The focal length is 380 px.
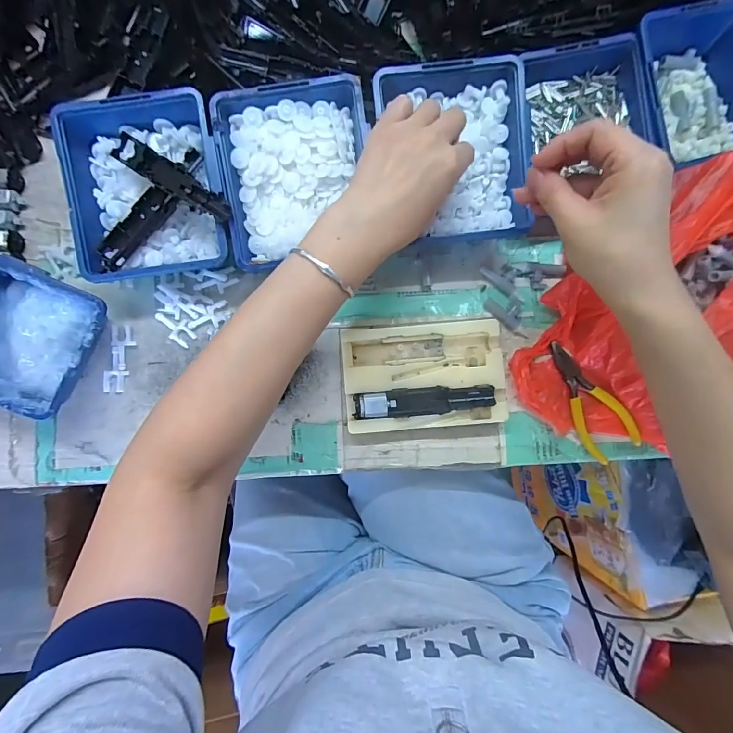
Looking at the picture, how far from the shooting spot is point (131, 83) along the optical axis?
33.8cm

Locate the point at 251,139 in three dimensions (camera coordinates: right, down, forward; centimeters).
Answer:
(-9.4, -18.6, 31.5)

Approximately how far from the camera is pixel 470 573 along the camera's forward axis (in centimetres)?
37.4

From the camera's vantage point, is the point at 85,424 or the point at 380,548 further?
the point at 380,548

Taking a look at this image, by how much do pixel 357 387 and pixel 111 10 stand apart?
0.42 m

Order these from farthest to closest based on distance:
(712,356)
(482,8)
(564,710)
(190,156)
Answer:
(482,8) > (190,156) > (712,356) > (564,710)

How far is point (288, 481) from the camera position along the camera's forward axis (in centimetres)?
44.6

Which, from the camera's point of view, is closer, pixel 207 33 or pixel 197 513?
pixel 197 513

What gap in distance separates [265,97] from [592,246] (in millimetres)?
271

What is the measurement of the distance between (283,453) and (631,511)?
57.6 centimetres

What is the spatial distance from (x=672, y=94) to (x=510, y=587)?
0.49 metres

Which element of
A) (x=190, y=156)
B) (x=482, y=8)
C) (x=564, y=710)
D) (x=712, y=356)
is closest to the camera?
(x=564, y=710)

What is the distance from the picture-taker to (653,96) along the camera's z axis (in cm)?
31.5

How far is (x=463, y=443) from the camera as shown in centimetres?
34.9

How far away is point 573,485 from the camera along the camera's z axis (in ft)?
2.45

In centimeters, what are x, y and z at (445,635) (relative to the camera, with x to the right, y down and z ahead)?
(5.5, 18.8, 26.8)

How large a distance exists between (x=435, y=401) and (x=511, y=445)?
0.277 ft

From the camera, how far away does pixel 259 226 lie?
321mm

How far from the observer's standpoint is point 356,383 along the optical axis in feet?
1.09

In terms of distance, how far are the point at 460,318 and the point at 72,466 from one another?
375mm

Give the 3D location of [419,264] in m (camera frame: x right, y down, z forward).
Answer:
(0.049, -0.094, 0.355)

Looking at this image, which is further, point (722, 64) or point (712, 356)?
point (722, 64)

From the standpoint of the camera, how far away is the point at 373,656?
0.772 feet
